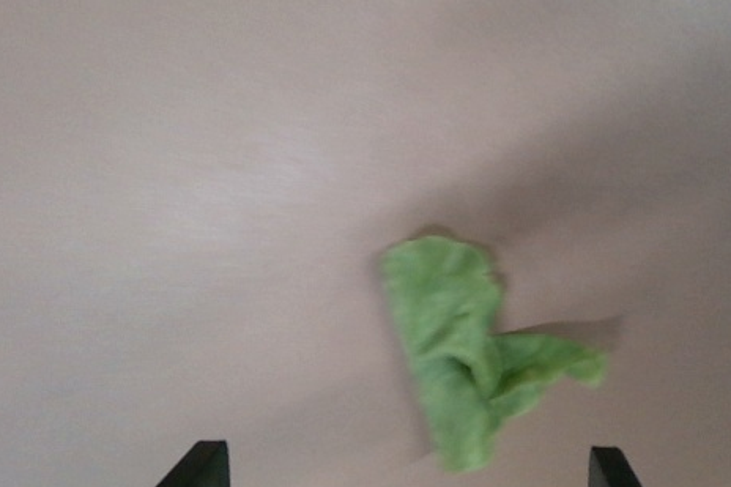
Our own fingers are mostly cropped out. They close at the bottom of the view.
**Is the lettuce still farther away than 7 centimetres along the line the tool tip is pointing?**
Yes.

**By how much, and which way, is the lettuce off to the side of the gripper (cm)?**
1.8 to the right

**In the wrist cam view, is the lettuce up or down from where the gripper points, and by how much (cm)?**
0.4 up

